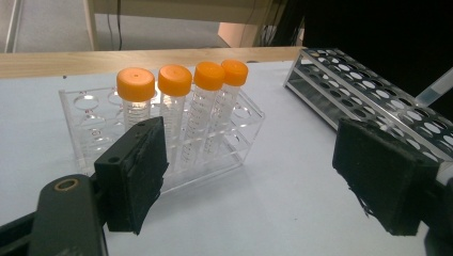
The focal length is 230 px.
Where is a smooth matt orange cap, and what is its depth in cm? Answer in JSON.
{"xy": [209, 73], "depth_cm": 15.5}
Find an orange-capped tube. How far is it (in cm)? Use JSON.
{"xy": [136, 81], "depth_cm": 12.8}
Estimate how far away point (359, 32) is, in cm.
109.8
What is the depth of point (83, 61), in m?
0.37
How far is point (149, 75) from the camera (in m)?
0.14
